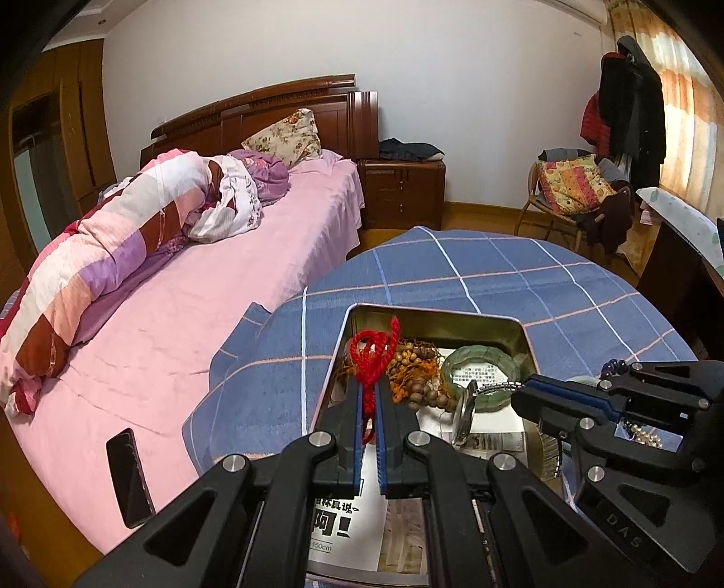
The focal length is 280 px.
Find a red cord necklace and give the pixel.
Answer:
[373,358]

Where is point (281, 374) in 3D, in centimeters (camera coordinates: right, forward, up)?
(-7.0, 22.5, -5.2)

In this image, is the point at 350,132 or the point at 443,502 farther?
the point at 350,132

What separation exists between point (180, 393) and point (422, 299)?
39.8cm

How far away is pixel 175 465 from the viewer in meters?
0.277

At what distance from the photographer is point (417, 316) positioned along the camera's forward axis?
22.9 centimetres

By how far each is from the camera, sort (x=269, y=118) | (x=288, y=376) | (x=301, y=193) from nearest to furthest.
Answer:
(x=288, y=376)
(x=301, y=193)
(x=269, y=118)

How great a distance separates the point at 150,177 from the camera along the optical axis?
0.582 meters

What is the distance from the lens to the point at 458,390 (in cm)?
19.2

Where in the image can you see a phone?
(129, 477)

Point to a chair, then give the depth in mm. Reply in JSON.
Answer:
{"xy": [533, 183], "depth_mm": 1213}

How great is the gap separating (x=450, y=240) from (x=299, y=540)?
1.312 feet

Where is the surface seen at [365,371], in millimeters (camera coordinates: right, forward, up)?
(0, 117, -25)

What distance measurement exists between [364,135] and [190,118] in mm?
1393

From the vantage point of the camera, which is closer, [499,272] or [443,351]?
[443,351]

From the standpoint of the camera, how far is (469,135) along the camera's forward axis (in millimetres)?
1633

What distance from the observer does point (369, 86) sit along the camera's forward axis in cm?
144.8

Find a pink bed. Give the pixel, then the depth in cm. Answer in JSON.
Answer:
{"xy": [181, 317], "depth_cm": 51.3}

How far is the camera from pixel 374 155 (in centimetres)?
157.4

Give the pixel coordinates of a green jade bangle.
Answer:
[482, 367]

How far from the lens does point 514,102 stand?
1394mm

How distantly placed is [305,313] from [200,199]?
2.684 feet

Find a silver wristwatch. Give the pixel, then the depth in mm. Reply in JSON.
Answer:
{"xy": [466, 414], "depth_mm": 147}
